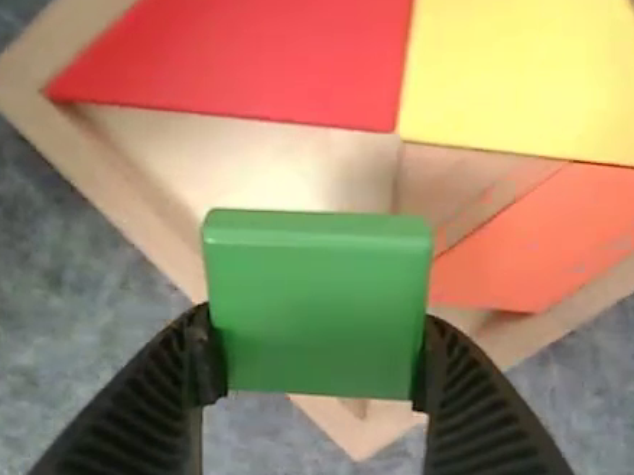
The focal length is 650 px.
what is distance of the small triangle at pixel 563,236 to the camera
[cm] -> It's about 13.4 cm away.
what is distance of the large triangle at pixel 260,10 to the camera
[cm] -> It's about 11.8 cm away.
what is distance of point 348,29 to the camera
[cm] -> It's about 11.9 cm away.
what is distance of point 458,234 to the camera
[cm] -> It's about 13.4 cm away.
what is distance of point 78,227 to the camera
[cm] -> It's about 14.7 cm away.
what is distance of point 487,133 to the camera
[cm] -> It's about 12.6 cm away.
